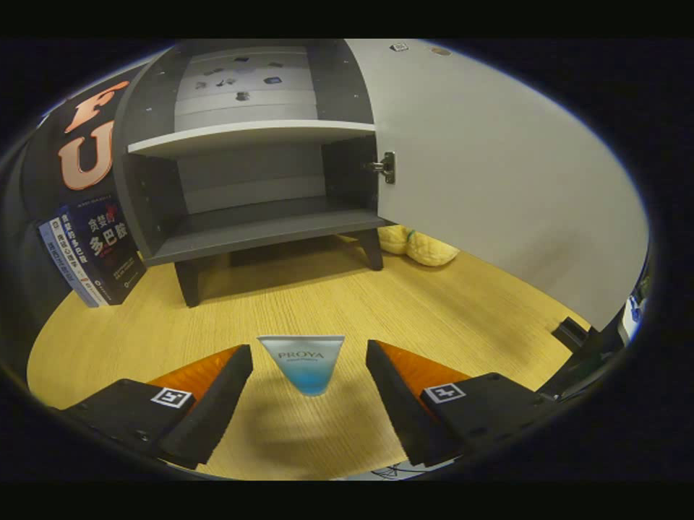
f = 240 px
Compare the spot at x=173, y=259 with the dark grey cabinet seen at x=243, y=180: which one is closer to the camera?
spot at x=173, y=259

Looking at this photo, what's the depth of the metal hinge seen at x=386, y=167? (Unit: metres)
0.330

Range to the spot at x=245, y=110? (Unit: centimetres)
41.8

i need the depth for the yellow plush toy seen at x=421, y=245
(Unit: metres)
0.437

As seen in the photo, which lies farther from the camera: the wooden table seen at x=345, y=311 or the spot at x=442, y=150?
wooden table seen at x=345, y=311

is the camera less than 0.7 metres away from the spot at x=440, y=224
Yes.

